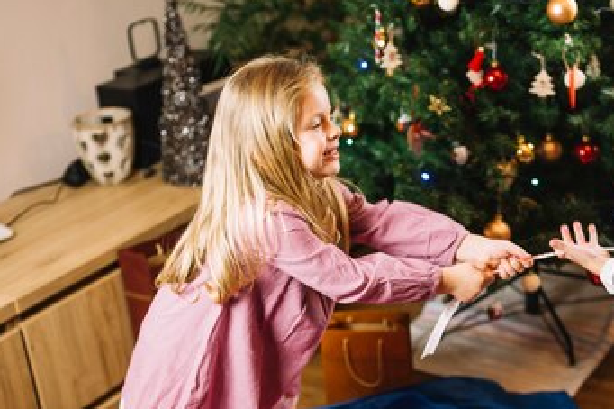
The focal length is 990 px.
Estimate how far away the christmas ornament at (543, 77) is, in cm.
239.6
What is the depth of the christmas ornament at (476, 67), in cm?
240.0
